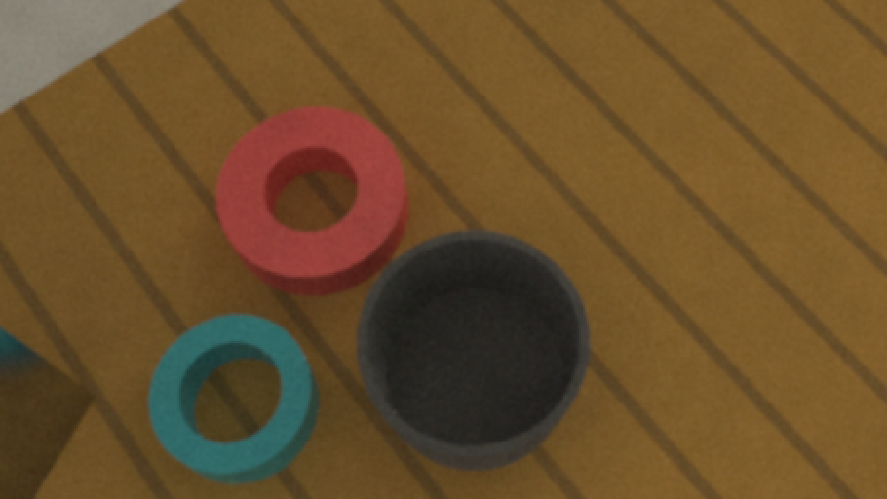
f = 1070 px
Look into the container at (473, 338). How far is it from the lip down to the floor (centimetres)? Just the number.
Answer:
4
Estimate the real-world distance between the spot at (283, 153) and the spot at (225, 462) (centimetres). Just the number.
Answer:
11
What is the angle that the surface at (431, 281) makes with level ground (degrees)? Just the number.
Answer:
85
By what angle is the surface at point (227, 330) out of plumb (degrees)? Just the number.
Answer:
90
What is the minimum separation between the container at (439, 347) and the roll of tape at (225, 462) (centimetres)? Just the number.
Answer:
2
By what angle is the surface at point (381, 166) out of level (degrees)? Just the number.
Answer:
0
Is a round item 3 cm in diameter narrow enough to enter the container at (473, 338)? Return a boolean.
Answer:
true
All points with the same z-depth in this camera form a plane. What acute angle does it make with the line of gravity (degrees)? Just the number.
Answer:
68
